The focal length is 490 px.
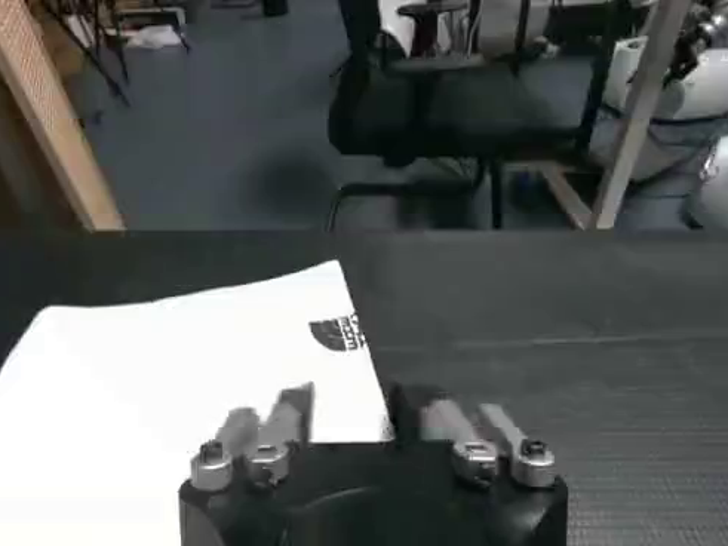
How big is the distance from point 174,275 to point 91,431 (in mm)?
104

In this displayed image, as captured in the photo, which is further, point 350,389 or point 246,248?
point 246,248

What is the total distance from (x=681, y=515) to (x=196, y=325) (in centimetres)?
22.0

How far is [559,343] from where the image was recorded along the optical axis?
23.4 centimetres

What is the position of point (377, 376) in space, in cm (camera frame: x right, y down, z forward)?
(0.6, 4.7, 22.2)

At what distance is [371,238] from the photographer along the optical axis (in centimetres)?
30.2

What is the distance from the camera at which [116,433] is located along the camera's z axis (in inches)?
7.98

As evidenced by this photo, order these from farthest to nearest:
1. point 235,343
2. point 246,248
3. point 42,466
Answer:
point 246,248
point 235,343
point 42,466

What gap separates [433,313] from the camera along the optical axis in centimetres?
25.1

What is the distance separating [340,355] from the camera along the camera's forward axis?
230 millimetres

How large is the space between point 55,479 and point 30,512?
0.01 meters

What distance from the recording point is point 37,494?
183 millimetres

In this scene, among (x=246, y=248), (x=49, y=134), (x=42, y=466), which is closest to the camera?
(x=42, y=466)

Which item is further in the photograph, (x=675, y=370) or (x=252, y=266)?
(x=252, y=266)

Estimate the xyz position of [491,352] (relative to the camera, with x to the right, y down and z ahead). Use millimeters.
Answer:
(59, 37, 231)

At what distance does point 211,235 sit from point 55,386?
0.13 m

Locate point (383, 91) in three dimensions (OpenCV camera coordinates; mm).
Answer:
(48, -479, 1290)

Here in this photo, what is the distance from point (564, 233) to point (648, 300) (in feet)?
0.21

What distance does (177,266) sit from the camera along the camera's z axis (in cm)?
28.7

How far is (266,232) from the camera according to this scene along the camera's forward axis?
31.1 cm

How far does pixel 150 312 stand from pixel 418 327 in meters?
0.14

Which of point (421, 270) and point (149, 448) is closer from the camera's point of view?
point (149, 448)

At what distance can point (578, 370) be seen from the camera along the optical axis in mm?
222
